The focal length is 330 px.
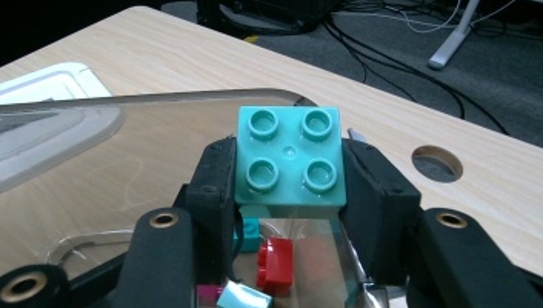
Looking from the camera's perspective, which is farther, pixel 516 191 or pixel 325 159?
pixel 516 191

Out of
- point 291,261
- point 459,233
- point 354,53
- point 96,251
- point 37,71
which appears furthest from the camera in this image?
point 354,53

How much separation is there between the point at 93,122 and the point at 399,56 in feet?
5.50

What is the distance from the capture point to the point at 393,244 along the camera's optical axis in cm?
7.7

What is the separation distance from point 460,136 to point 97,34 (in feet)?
1.74

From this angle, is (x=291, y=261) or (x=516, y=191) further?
(x=516, y=191)

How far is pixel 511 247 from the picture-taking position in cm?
28.9

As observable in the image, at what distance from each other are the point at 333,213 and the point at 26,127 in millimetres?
207

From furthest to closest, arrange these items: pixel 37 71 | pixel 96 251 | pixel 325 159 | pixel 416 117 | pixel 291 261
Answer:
1. pixel 37 71
2. pixel 416 117
3. pixel 96 251
4. pixel 291 261
5. pixel 325 159

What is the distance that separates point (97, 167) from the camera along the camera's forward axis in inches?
9.34

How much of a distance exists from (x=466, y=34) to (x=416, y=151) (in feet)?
5.69

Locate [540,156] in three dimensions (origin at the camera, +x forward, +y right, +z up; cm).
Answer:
(36.0, 28.3, -0.2)

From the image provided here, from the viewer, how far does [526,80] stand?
1534mm

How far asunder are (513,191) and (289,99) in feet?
0.85

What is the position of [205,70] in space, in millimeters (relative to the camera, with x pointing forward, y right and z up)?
(453, -91, 116)

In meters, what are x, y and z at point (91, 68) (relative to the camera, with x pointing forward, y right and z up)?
(0.449, -0.251, 0.119)

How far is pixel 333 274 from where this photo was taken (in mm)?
166

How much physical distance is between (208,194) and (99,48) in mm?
508

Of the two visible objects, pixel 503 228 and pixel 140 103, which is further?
pixel 503 228

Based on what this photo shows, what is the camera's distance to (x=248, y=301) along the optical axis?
0.675 feet

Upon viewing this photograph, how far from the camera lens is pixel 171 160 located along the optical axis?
243mm

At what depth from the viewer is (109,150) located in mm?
229

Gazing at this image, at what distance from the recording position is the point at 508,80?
60.24 inches
